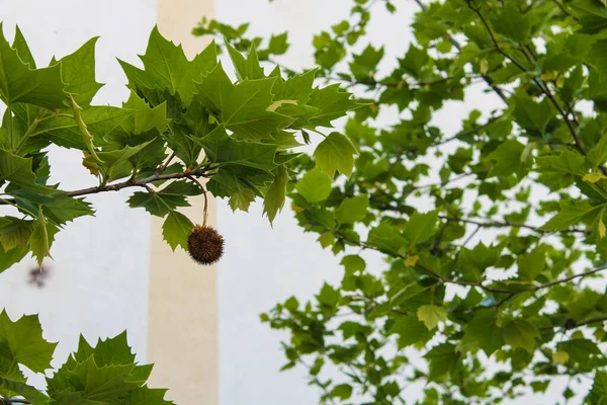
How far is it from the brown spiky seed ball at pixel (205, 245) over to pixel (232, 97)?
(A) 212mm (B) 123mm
(B) 123mm
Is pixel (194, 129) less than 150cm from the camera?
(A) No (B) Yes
(B) Yes
